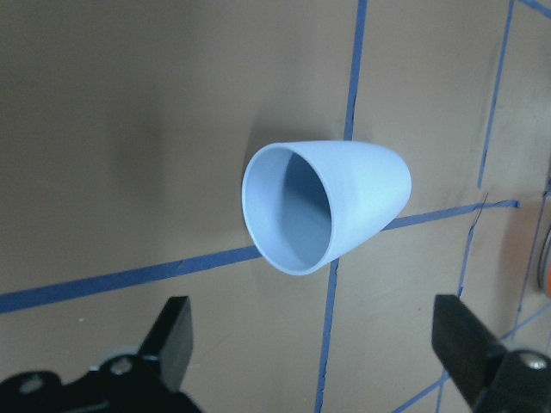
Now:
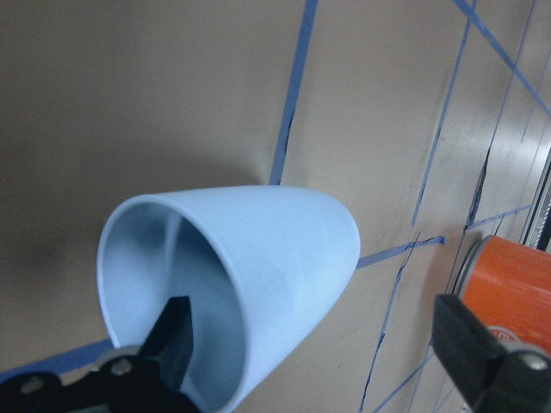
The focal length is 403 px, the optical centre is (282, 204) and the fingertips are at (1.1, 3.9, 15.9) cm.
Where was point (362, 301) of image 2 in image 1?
[434, 252]
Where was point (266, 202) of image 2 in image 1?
[344, 149]
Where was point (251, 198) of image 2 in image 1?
[334, 146]
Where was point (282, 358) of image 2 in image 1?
[355, 240]
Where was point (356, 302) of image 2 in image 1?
[429, 252]
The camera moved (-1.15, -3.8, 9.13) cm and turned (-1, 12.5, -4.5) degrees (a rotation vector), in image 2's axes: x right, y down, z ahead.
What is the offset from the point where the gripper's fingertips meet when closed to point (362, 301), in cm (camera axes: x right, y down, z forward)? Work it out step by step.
In image 1: (434, 252)
Lens distortion: small
Corrected for the turn = (434, 252) rotated by (1, -12.5, 4.5) degrees = (336, 250)
Disparity in y = 250 − 301 = -51 px
Pixels from centre = 250 − 204 = 46 px
Depth = (focal length × move down − pixels from centre × move ahead) / disparity = (403 × (-3.8) − 46 × 9.13) / (-51) = (-1531.4 − 419.98) / (-51) = -1951.38 / (-51) = 38.3 cm
Right of the camera = (x − centre x) × depth / focal length = (362 − 282) × 38.3 / 403 = 7.6 cm
Down from the camera = (y − centre y) × depth / focal length = (301 − 204) × 38.3 / 403 = 9.2 cm
From the fingertips = (right, down, depth) − fingertips = (7.6, 9.2, 38.3) − (1.1, 3.9, 15.9) = (6.5, 5.3, 22.4) cm
Between the fingers? no
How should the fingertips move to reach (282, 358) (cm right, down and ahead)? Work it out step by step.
In image 1: (355, 240)
Lens distortion: small
Corrected for the turn = (355, 240) rotated by (1, -12.5, 4.5) degrees = (264, 235)
Disparity in y = 235 − 358 = -123 px
Pixels from centre = 235 − 204 = 31 px
Depth = (focal length × move down − pixels from centre × move ahead) / disparity = (403 × (-3.8) − 31 × 9.13) / (-123) = (-1531.4 − 283.03) / (-123) = -1814.43 / (-123) = 14.8 cm
Right of the camera = (x − centre x) × depth / focal length = (282 − 282) × 14.8 / 403 = 0.0 cm
Down from the camera = (y − centre y) × depth / focal length = (358 − 204) × 14.8 / 403 = 5.7 cm
From the fingertips = (right, down, depth) − fingertips = (0.0, 5.7, 14.8) − (1.1, 3.9, 15.9) = (-1.1, 1.8, -1.1) cm
Between the fingers? maybe
